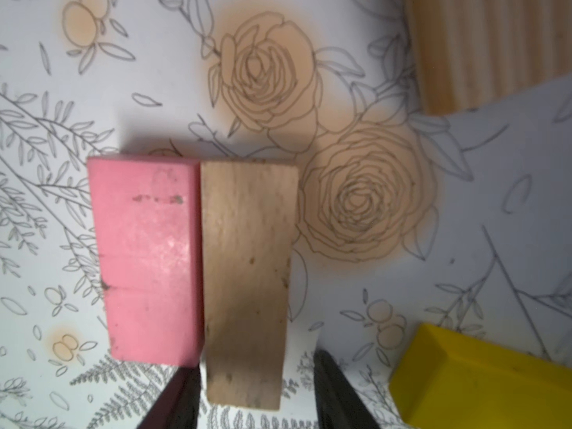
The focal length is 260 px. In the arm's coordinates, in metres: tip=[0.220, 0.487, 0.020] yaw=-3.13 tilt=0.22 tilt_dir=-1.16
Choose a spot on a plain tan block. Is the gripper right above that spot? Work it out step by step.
Plain tan block: at (248, 192)
Where the gripper would land: (255, 367)
Gap right in the picture ≈ -0.001 m
Gap up in the picture ≈ 0.062 m
Picture right, in the arm's axes = (cos(yaw), sin(yaw)) = (cos(-3.13), sin(-3.13)) = (-1.000, -0.012)
Picture up, in the arm's axes = (-sin(yaw), cos(yaw)) = (0.012, -1.000)
Move = gap right * picture right + gap up * picture up = -0.001 * (-1.000, -0.012) + 0.062 * (0.012, -1.000) = (0.002, -0.062) m
New position = tip + move = (0.220, 0.487) + (0.002, -0.062) = (0.222, 0.425) m
Length of the move = sqrt(0.002^2 + (-0.062)^2) = 0.062 m
Lined up (within 0.02 m)? 0.062 >= 0.02, so no
